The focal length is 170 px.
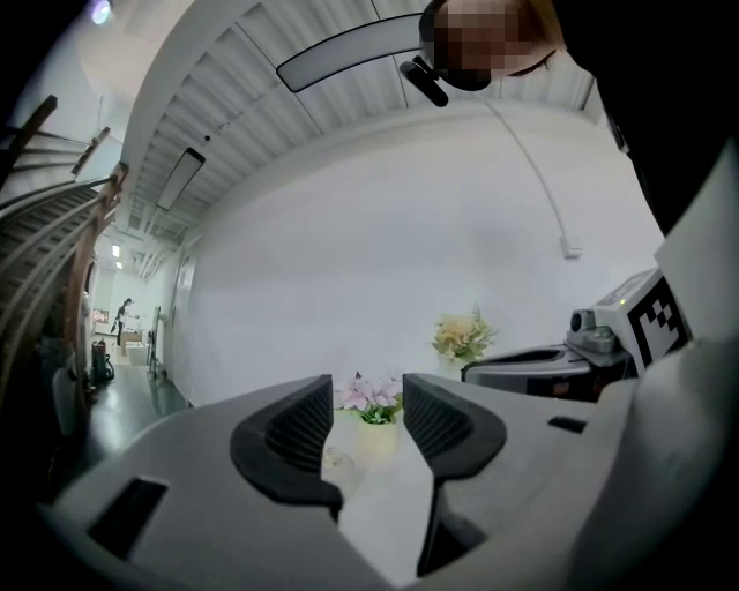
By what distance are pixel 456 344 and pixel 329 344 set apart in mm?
575

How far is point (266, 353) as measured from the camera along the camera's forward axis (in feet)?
2.94

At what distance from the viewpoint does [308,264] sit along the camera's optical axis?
901mm

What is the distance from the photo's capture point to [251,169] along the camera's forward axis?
1.44 meters

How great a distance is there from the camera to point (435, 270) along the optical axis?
0.67 metres

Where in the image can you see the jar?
[336, 458]

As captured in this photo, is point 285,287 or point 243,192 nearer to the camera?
point 285,287

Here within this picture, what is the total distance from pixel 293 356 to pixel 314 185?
107.0cm

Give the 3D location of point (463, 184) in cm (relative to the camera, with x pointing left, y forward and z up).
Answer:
(-44.7, 68.7, 51.9)

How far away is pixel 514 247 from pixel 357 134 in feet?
4.19

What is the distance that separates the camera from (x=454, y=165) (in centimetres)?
71.9

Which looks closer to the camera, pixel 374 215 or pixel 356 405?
pixel 356 405

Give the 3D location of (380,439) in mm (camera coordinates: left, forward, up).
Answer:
(-26, 326, -331)

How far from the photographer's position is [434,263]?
0.68m

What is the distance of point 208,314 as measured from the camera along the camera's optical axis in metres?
1.23

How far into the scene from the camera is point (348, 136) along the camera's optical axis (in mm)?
1048

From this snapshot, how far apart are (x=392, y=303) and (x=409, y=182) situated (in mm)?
616

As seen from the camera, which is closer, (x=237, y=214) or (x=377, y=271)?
(x=377, y=271)
